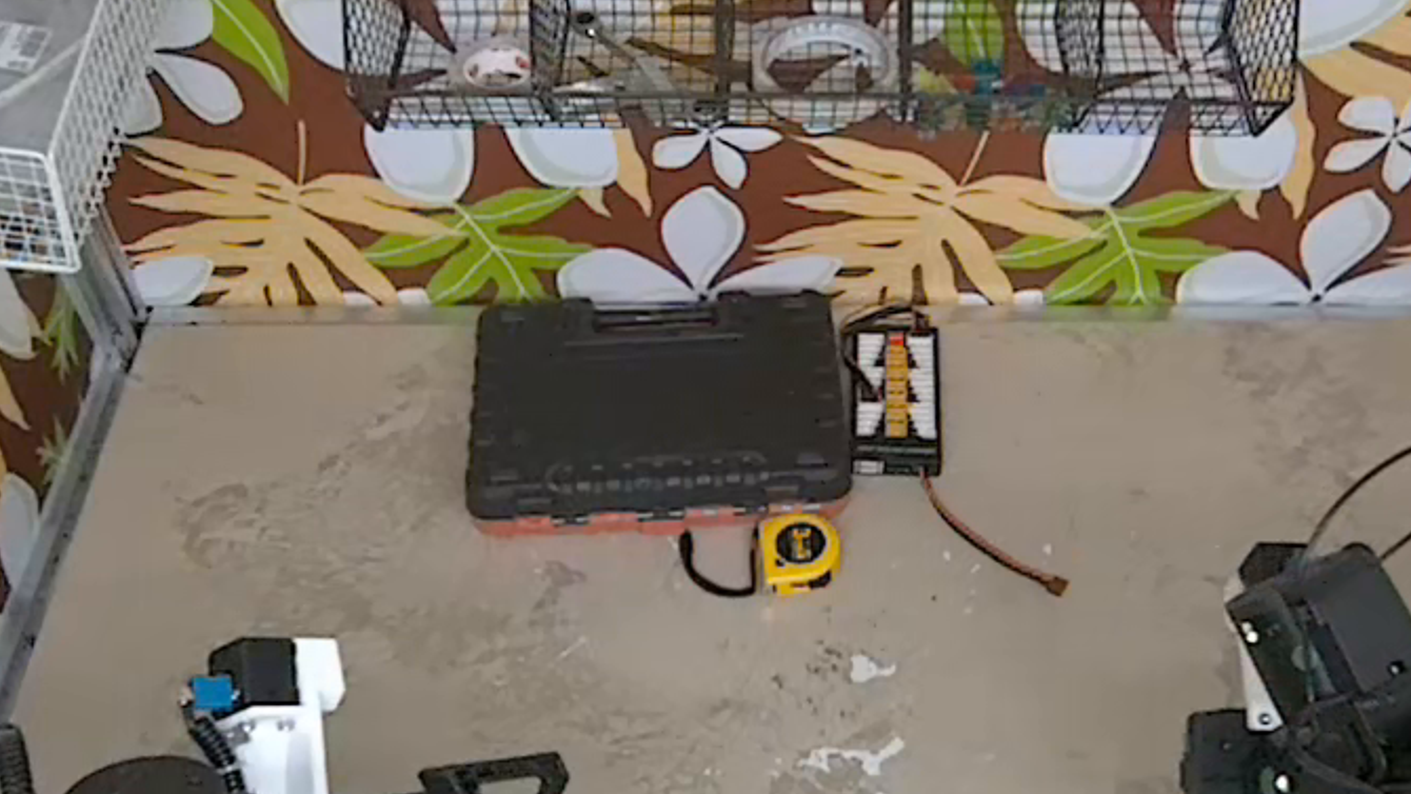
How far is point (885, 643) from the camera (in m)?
1.041
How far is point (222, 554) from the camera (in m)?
1.088
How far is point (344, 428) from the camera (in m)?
1.172
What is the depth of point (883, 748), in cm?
99.1
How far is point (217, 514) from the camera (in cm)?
110.8
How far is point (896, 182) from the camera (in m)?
1.167
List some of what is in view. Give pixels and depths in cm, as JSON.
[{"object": "black tool case", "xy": [662, 407], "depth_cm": 113.3}, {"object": "red cable piece", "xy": [969, 540], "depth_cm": 109.0}, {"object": "black battery holder box", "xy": [896, 371], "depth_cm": 116.5}, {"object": "yellow tape measure", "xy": [801, 548], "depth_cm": 105.7}]
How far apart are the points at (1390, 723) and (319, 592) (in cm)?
72.0
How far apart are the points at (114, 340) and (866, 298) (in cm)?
61.0
